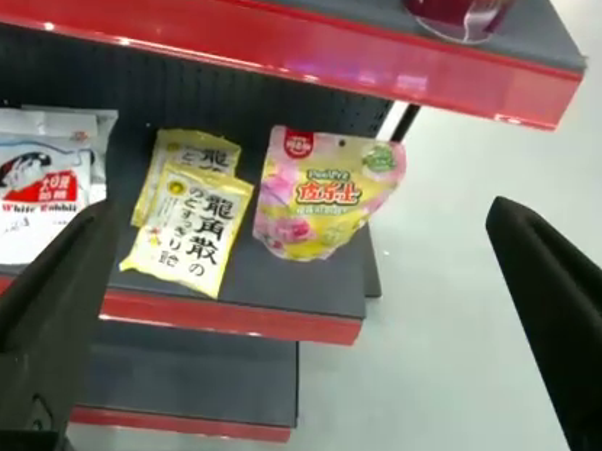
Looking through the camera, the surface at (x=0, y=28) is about 61.7 centimeters away.
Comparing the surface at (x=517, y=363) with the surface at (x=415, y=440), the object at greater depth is the surface at (x=517, y=363).
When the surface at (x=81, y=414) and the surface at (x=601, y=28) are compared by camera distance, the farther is the surface at (x=601, y=28).
